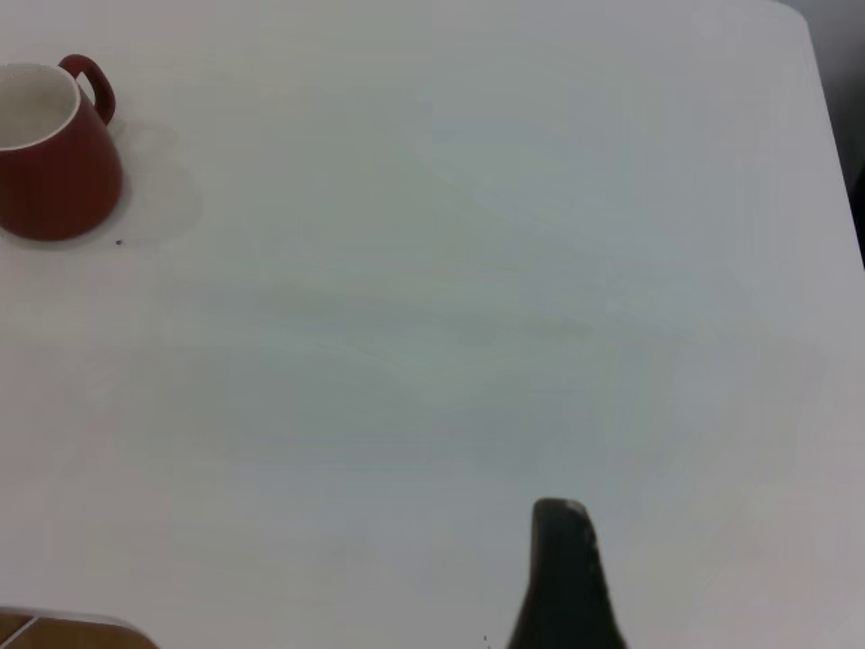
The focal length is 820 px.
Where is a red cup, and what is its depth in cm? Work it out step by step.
Location: (61, 176)
Opposite edges: (60, 61), (60, 238)
Size in the image = 238 - 61 = 177 px
Real size ≈ 11.2 cm
Depth = focal length * real size / size in the image = 820 * 11.2 / 177 = 51.9 cm
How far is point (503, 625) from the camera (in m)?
0.448
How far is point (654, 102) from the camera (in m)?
0.645
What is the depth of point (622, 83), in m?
0.655
